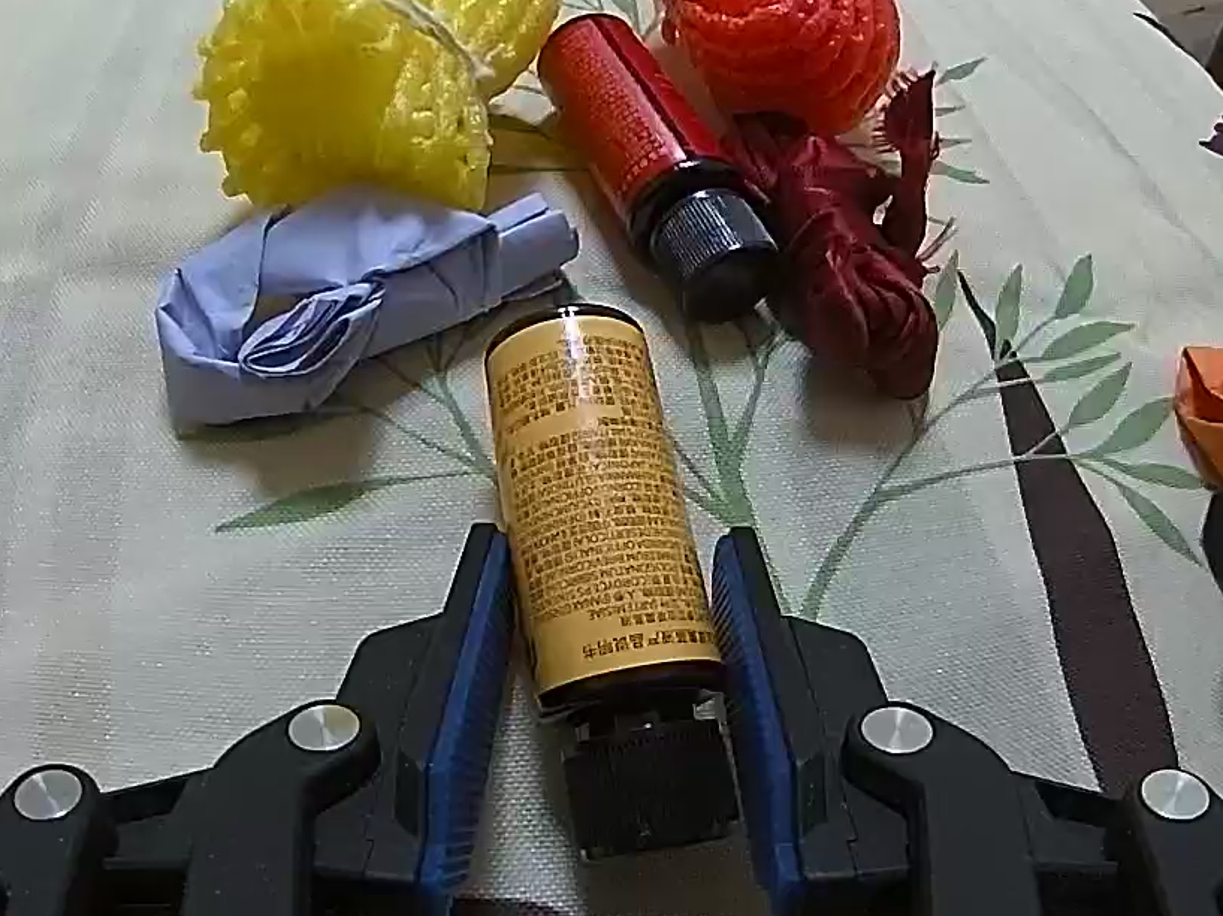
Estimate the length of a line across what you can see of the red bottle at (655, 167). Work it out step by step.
Real size ≈ 2.2 cm
Endpoints: (611, 202), (706, 130)
Apparent size = sqrt((706 - 611)^2 + (202 - 130)^2) = 119 px
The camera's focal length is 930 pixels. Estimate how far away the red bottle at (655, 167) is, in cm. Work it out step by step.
Depth = focal length * real size / apparent size = 930 * 2.2 / 119 = 17.2 cm
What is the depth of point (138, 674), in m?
0.12
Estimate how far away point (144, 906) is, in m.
0.06
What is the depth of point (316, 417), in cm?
14.6
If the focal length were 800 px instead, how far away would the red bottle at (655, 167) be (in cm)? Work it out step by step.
Depth = focal length * real size / apparent size = 800 * 2.2 / 119 = 14.8 cm
